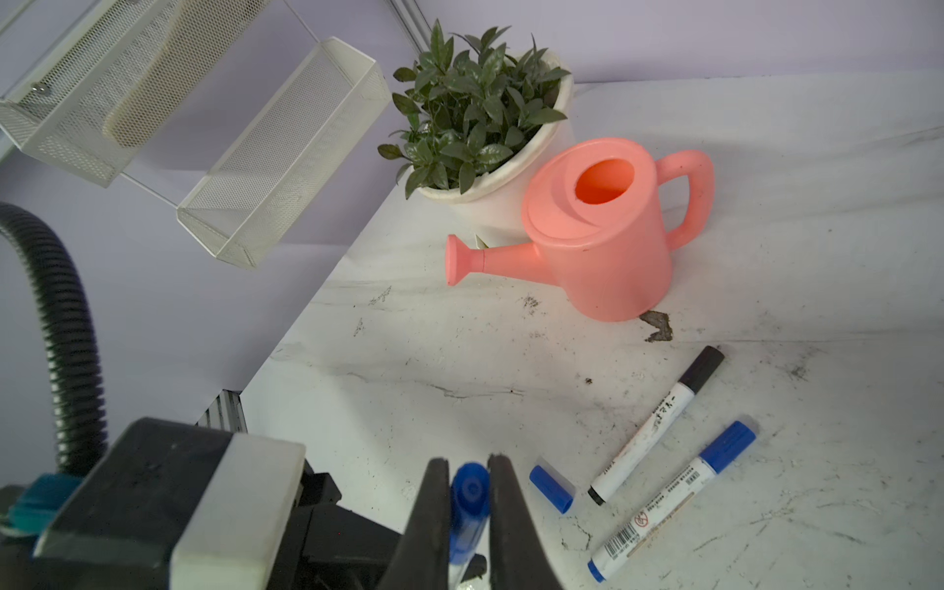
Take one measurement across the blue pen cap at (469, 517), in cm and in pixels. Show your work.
Real size ~ 2.6 cm
Edge pixels: (468, 560), (471, 462)
Apparent size = sqrt((471 - 468)**2 + (560 - 462)**2) = 98 px
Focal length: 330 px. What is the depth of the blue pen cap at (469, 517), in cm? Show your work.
Distance = focal length * real size / apparent size = 330 * 2.6 / 98 = 8.8 cm
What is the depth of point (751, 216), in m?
0.282
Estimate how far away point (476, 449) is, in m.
0.317
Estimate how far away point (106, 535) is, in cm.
6.9
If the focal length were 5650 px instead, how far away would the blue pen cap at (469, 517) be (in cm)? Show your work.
Distance = focal length * real size / apparent size = 5650 * 2.6 / 98 = 149.9 cm
